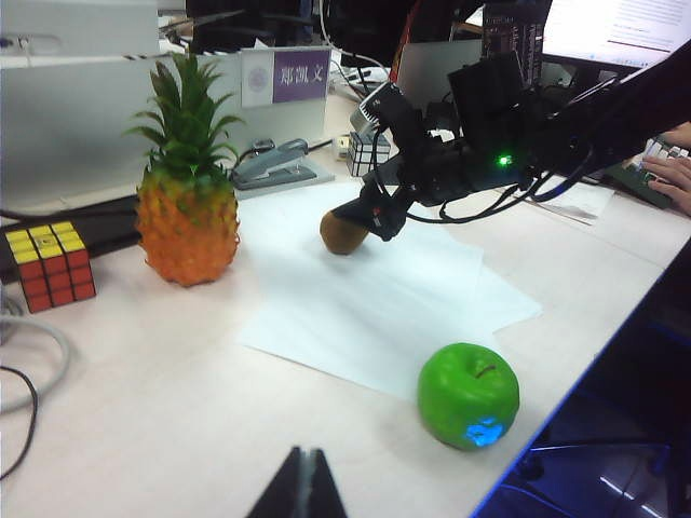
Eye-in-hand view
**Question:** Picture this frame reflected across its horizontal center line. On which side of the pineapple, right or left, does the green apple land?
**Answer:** right

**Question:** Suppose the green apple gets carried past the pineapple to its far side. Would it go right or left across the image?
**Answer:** left

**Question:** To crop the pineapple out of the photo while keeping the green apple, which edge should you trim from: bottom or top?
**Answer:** top

